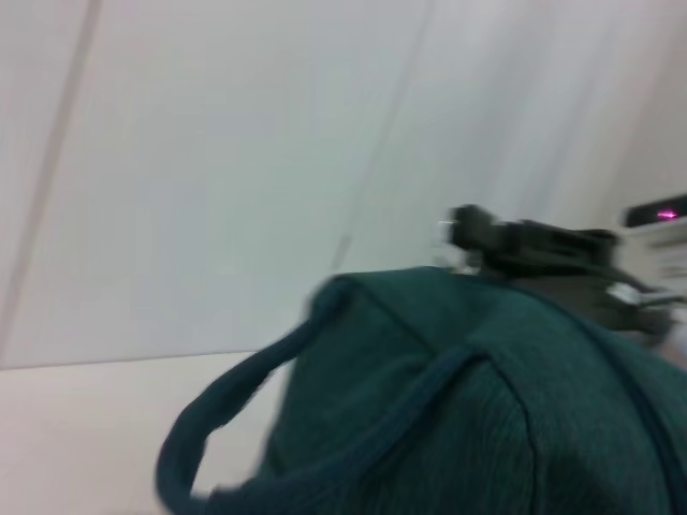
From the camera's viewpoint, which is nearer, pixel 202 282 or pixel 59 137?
pixel 59 137

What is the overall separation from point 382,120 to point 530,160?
49.5cm

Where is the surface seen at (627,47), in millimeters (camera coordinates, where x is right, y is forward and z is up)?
(573, 1303, 421)

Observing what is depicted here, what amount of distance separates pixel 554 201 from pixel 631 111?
0.38 metres

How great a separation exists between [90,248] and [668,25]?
1.44 metres

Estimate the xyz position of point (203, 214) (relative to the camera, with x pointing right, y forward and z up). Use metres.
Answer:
(-0.113, 0.556, 0.040)

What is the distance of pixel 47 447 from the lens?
0.40 m

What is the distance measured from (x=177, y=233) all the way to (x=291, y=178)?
13.7 cm

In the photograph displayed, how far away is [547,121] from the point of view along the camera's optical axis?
3.662 feet

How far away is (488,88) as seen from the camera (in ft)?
2.92

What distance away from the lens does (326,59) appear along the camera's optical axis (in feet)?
1.97

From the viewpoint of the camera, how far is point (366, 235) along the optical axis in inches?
30.89

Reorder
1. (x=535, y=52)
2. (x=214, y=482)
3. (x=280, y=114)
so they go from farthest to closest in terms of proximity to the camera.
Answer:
1. (x=535, y=52)
2. (x=280, y=114)
3. (x=214, y=482)

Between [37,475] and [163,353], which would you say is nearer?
[37,475]

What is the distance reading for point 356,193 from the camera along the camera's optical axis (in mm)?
731

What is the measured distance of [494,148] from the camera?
0.98 meters

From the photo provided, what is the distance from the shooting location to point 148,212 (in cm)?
50.9

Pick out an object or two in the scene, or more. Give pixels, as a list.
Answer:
- bag (483, 408)
